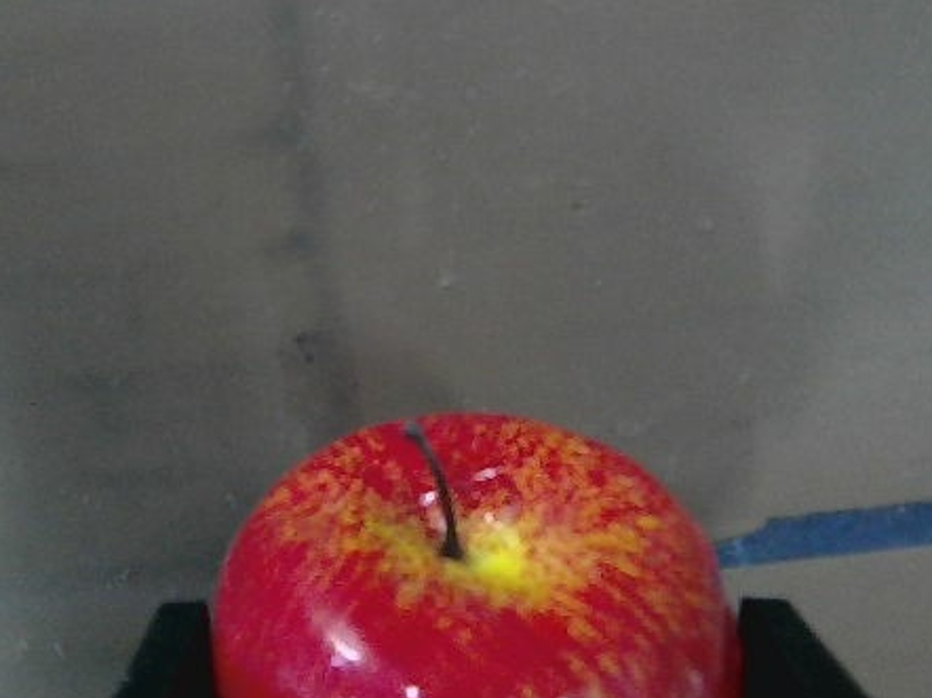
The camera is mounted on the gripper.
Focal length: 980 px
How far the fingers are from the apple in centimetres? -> About 3.9 centimetres.
